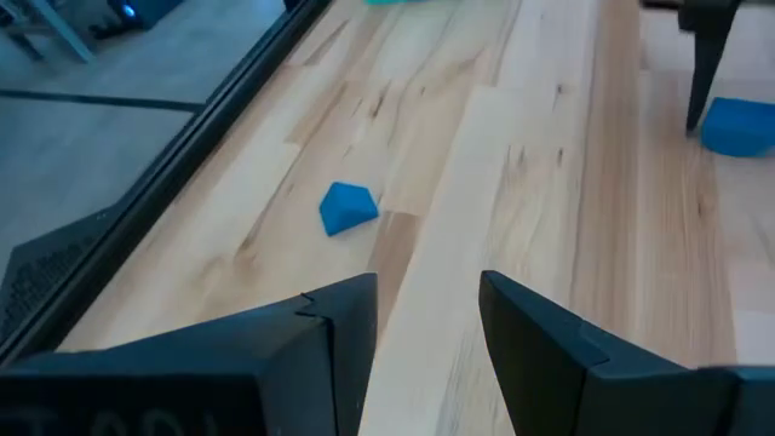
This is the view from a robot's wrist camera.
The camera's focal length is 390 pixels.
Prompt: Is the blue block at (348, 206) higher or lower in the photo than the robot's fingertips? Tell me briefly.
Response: In the photo, the blue block at (348, 206) appears higher than the robot's fingertips.

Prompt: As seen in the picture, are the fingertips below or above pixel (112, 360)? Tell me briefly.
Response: In the picture, the fingertips are above pixel (112, 360).

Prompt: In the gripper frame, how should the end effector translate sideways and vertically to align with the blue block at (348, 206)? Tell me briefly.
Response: You'd move 42 millimetres left and 31 millimetres down.

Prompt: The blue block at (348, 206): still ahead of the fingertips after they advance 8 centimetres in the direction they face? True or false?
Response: True.

